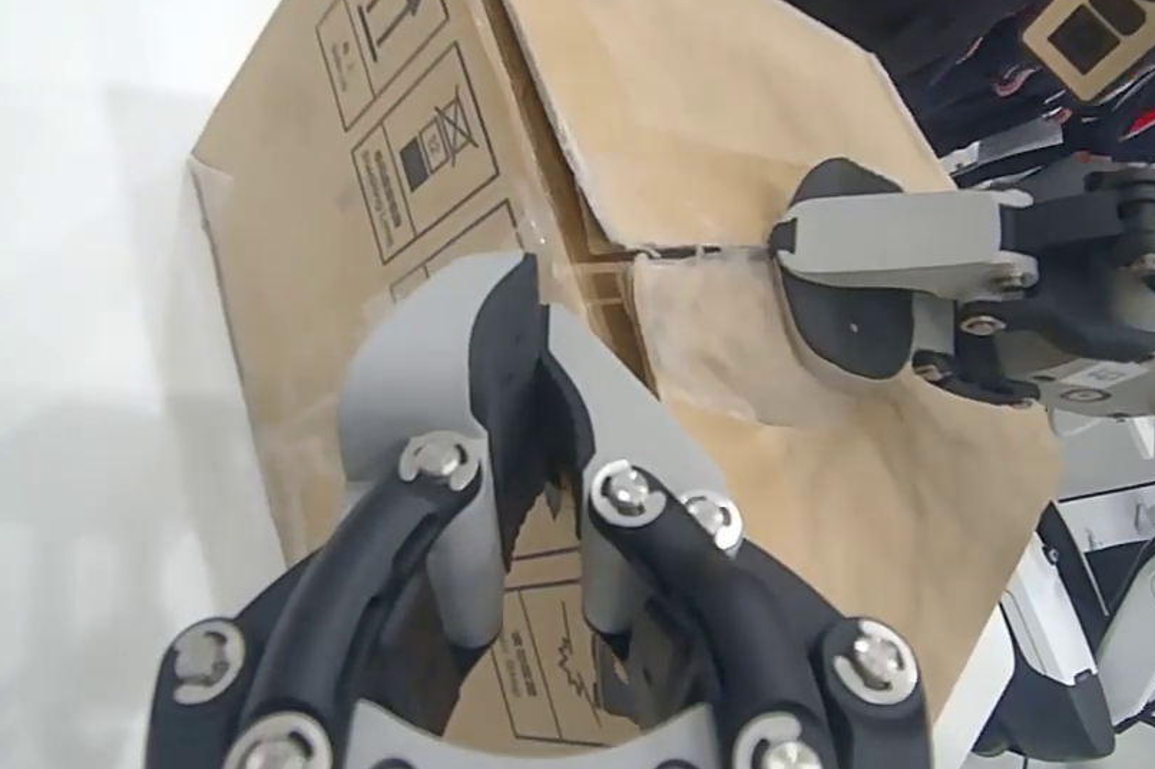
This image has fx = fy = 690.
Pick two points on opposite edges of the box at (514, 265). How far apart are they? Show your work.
Actual size: about 31.8 cm
Edge pixels: (218, 106), (1026, 540)
Size in the image = sqrt((1026 - 218)^2 + (540 - 106)^2) = 917 px
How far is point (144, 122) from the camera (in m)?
0.254
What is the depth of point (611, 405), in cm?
10.6
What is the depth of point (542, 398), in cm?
11.8
